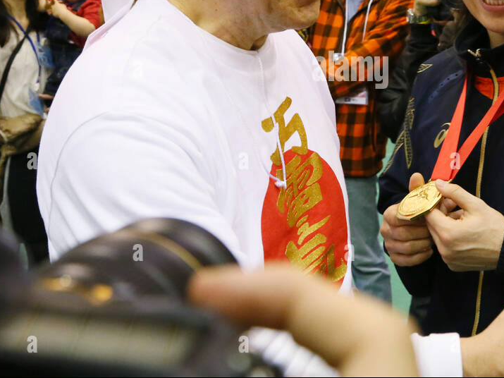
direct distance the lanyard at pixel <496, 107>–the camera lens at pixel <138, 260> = 0.7 meters
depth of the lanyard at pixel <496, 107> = 1.3 meters
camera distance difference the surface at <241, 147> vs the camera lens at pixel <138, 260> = 0.5 meters
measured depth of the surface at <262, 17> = 1.3 meters
